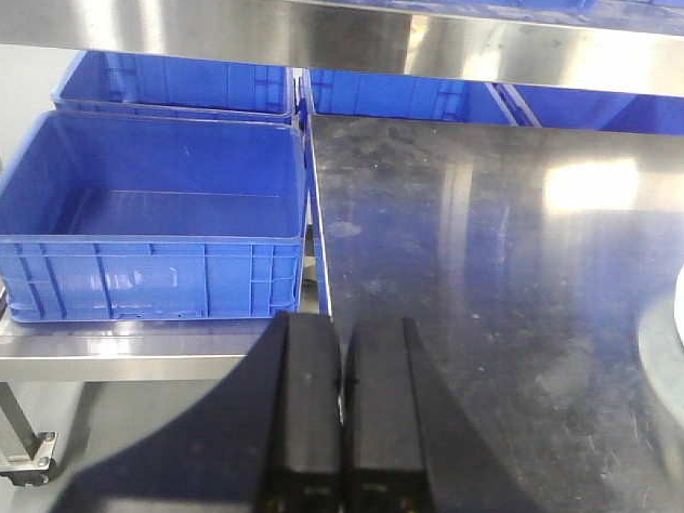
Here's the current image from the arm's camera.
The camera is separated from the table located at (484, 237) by 43 centimetres.
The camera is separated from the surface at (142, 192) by 107 centimetres.
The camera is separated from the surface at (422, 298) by 37 centimetres.
